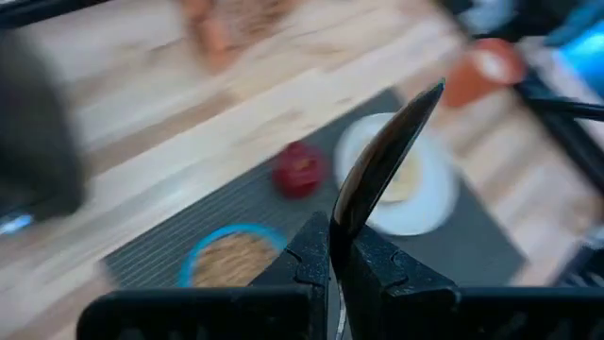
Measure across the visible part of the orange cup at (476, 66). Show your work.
Physical span ≈ 6.8 cm
Edge pixels: (470, 51), (488, 93)
Span in pixels = √((488 − 470)² + (93 − 51)²) = 46 px
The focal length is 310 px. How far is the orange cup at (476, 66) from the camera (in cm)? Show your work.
Distance from the camera = focal length × physical span / span in pixels = 310 × 6.8 / 46 = 45.8 cm
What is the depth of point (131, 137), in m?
0.387
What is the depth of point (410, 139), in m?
0.080
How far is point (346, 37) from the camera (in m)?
0.528
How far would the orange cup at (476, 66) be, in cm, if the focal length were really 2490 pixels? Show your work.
Distance from the camera = focal length × physical span / span in pixels = 2490 × 6.8 / 46 = 368.1 cm
